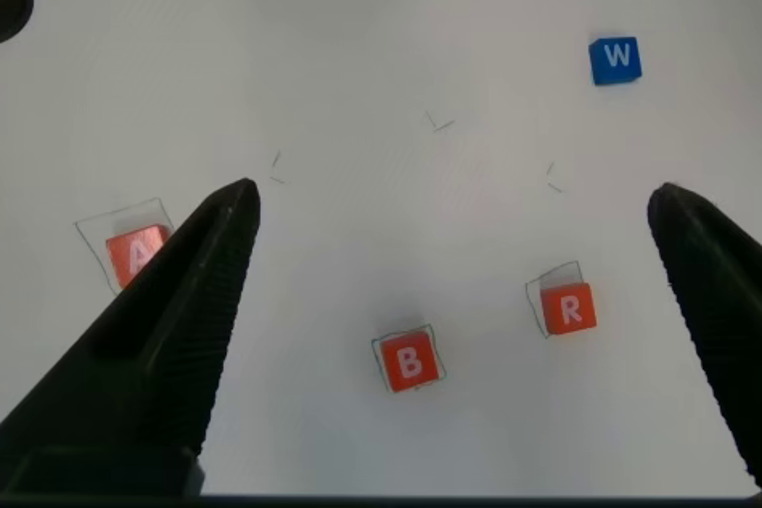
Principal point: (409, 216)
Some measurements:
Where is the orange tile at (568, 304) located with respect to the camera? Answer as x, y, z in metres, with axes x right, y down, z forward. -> (0.104, 0.057, 0.339)
